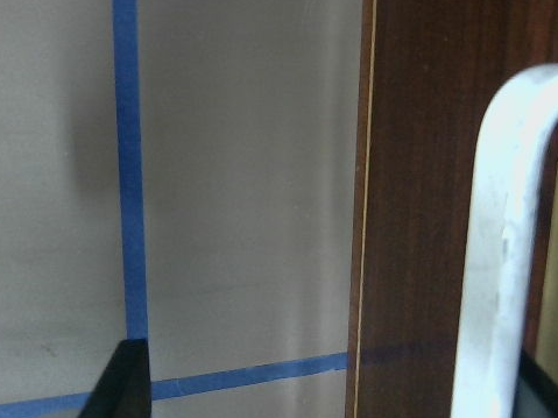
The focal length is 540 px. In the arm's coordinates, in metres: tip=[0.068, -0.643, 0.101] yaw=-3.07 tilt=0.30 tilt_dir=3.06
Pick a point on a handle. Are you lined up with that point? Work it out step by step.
Handle: pixel (498, 257)
Going straight down, the gripper lands at: (228, 240)
Gap right in the picture ≈ 0.037 m
Gap up in the picture ≈ 0.035 m (as if seen from straight overhead; perspective puts the point's pixel below the landing spot)
Picture right, in the arm's axes = (cos(yaw), sin(yaw)) = (cos(-3.07), sin(-3.07)) = (-0.997, -0.072)
Picture up, in the arm's axes = (-sin(yaw), cos(yaw)) = (0.072, -0.997)
Move = gap right × picture right + gap up × picture up = 0.037 × (-0.997, -0.072) + 0.035 × (0.072, -0.997) = (-0.034, -0.038) m
Goal = tip + move = (0.068, -0.643) + (-0.034, -0.038) = (0.034, -0.681) m
Distance to move = √((-0.034)² + (-0.038)²) = 0.051 m
Lined up (within 0.02 m)? 0.051 ≥ 0.02, so no
